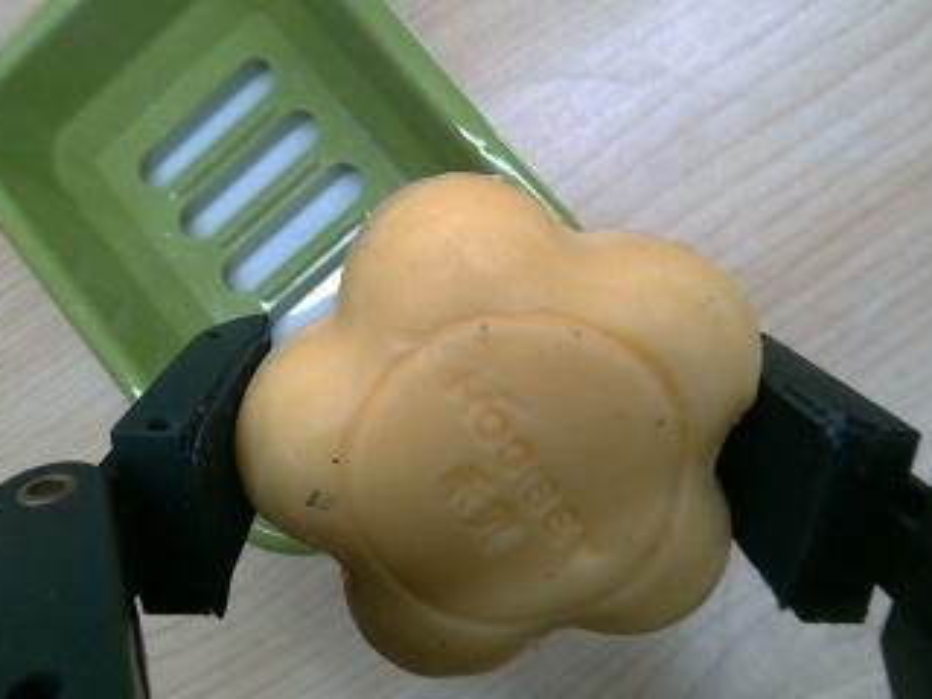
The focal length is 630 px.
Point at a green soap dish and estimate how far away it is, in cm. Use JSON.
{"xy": [193, 132], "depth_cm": 16.0}
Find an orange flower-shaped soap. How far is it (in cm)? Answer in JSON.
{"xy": [484, 420], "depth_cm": 6.6}
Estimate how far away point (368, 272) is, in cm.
7.0
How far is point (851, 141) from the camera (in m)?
0.15
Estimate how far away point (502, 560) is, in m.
0.07
